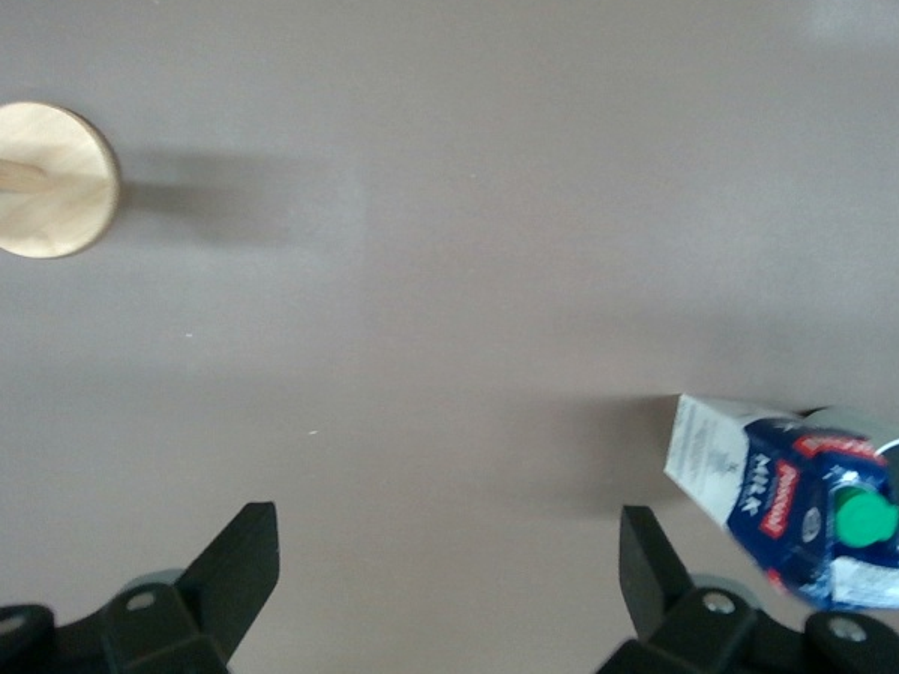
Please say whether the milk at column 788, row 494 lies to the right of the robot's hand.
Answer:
Yep
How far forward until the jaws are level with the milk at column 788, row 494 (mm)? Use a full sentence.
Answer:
The along-axis distance from the fingertips to the milk at column 788, row 494 works out to 176 mm.
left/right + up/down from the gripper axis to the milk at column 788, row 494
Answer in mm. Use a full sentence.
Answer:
The sideways and vertical offset from the gripper's axis to the milk at column 788, row 494 is 191 mm to the right and 57 mm down.
